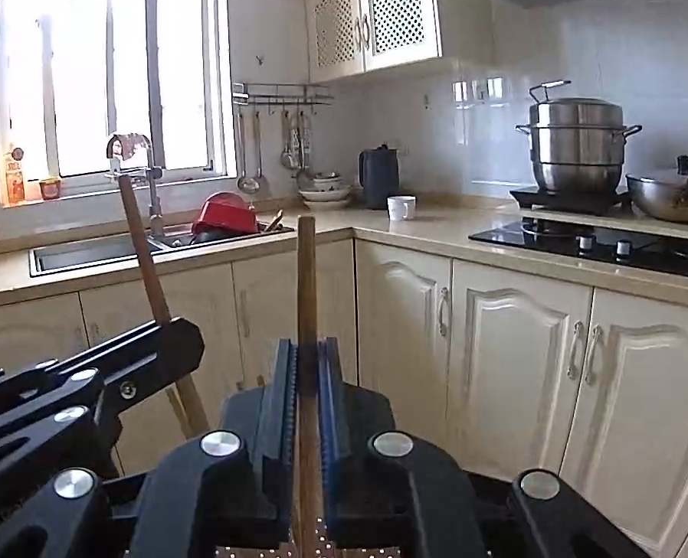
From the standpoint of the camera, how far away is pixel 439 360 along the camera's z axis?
4.459 ft

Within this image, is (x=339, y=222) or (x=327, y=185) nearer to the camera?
(x=339, y=222)

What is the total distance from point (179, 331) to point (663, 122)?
151.2 centimetres

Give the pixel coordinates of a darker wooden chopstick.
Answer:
(306, 283)

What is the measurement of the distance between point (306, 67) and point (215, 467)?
6.893ft

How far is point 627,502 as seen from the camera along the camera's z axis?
2.978 ft

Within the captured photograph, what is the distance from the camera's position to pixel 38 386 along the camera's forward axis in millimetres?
122

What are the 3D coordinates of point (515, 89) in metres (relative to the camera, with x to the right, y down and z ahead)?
(0.636, -0.671, 1.543)

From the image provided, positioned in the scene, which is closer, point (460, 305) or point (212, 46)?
point (460, 305)

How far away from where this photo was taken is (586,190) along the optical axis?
1.106 m

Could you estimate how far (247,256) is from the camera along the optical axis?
1.311 meters

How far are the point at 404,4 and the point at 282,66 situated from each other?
0.644 m

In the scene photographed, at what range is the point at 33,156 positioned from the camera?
1.406 metres

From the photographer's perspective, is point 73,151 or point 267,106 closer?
point 73,151

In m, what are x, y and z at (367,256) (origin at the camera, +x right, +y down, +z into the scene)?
(0.075, -0.071, 1.508)

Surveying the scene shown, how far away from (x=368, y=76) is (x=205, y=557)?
6.478ft

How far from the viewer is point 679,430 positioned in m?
0.789

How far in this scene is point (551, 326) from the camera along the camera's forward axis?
1029mm
